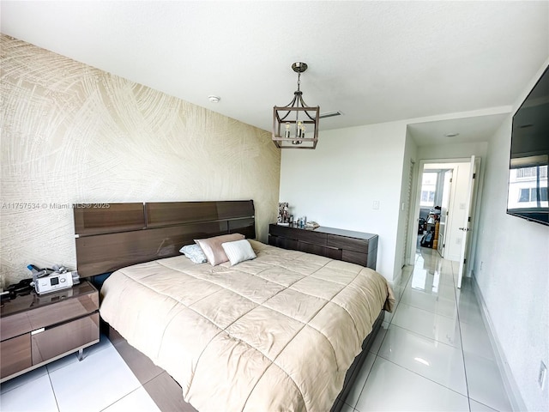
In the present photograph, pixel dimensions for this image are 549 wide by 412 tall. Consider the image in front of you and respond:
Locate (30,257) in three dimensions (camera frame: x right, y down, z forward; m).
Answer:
(-2.01, 0.43, 1.81)

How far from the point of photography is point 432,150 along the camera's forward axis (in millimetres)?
4309

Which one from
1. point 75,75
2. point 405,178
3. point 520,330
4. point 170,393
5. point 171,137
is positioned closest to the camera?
point 170,393

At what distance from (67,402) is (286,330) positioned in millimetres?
1588

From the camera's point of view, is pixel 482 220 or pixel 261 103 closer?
pixel 261 103

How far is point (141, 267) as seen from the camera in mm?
2176

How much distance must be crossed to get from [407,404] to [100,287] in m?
2.72

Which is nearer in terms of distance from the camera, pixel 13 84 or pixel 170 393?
pixel 170 393

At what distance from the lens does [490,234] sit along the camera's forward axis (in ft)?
9.53

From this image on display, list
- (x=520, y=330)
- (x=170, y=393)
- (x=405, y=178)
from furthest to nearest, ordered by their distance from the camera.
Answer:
(x=405, y=178)
(x=520, y=330)
(x=170, y=393)

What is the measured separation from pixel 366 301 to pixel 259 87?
2.26 metres

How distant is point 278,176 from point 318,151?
3.09 feet

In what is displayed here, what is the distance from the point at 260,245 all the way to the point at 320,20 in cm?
252

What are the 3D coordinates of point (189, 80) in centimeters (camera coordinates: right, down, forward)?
(-86, -127, 223)

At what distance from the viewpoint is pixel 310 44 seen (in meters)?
1.59

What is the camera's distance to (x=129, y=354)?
5.57ft

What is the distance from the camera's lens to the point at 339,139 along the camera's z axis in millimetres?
3689

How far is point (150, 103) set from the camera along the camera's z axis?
2.46m

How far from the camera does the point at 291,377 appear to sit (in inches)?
38.9

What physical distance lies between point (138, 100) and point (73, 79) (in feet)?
1.72

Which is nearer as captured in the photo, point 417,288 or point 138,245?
point 138,245

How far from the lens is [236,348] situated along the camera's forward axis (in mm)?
1117

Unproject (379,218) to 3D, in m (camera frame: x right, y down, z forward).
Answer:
(1.59, 0.19, 3.34)
